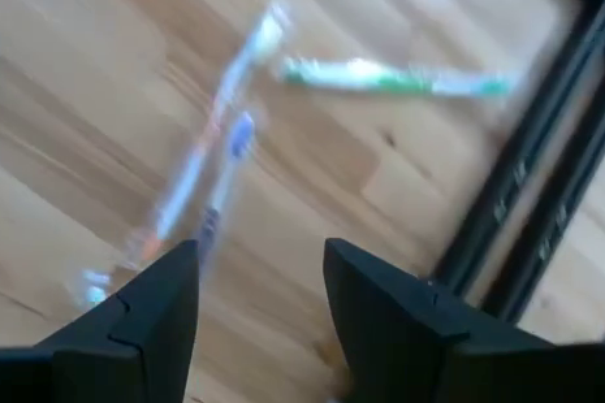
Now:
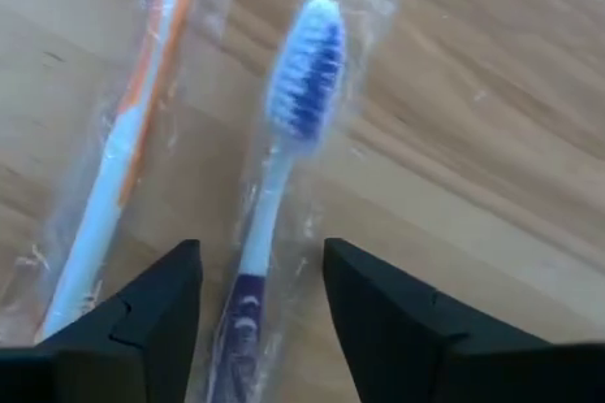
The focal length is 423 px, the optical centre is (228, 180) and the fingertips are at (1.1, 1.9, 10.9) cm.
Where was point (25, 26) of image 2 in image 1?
[158, 107]
